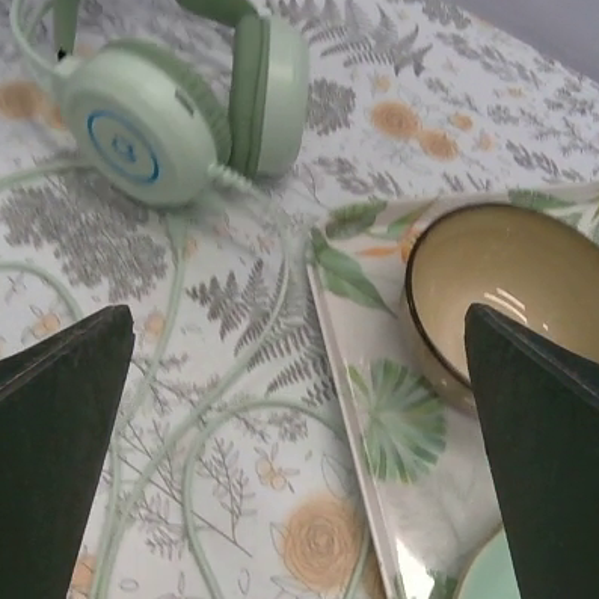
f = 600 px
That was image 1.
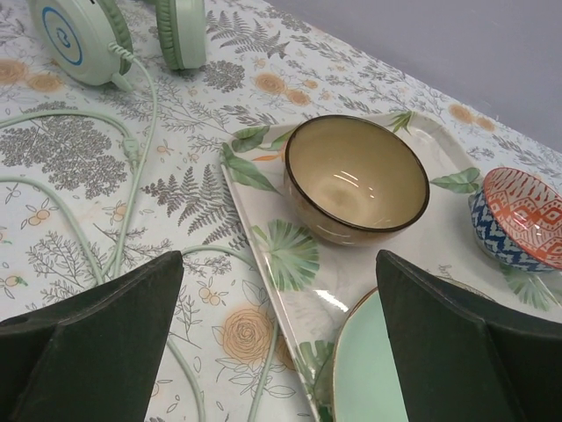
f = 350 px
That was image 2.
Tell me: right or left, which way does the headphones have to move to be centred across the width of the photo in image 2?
right
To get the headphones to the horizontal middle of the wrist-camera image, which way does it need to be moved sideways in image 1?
right
